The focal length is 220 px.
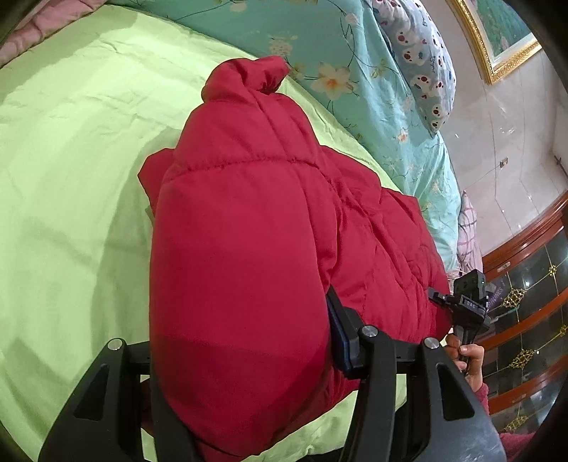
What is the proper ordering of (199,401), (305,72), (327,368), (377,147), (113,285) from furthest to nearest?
(377,147) > (305,72) > (113,285) > (327,368) > (199,401)

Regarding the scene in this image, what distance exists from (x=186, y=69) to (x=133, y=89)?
4.45 inches

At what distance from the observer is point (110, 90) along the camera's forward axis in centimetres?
16.9

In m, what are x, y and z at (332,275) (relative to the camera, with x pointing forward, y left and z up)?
(0.125, -0.035, -0.026)

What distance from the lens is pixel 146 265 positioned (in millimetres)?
148

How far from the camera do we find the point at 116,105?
0.173 m

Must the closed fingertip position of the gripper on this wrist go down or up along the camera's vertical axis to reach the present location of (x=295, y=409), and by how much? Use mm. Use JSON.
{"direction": "down", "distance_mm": 33}

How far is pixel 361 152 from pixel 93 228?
0.656 meters

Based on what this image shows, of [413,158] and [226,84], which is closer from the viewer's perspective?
[226,84]

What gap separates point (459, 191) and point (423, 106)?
79.2 cm

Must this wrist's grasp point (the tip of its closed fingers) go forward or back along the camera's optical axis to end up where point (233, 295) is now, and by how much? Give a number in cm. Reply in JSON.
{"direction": "back", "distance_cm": 6.1}

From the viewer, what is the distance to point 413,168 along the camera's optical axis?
0.706 meters

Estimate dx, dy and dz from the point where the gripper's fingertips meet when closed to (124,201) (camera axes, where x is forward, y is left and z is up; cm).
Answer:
(2.3, 12.6, 6.0)

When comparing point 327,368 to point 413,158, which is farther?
point 413,158

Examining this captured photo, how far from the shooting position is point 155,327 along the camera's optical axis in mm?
65

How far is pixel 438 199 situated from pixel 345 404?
0.967 metres

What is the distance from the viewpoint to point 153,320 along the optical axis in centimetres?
6.7

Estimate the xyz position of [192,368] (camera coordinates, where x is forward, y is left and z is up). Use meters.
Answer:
(0.056, 0.025, -0.043)

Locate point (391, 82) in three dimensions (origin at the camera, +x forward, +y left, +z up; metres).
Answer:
(0.422, -0.318, 0.399)

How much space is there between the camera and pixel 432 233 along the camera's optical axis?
857 millimetres

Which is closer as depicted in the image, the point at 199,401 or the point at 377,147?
the point at 199,401

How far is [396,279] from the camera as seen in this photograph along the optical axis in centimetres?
18.7

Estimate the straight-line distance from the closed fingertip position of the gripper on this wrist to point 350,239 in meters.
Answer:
0.067

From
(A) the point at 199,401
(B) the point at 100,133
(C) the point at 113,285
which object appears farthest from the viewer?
(B) the point at 100,133

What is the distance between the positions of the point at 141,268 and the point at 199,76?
12.29 inches

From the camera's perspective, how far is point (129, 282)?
0.132m

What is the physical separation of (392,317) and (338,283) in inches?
3.13
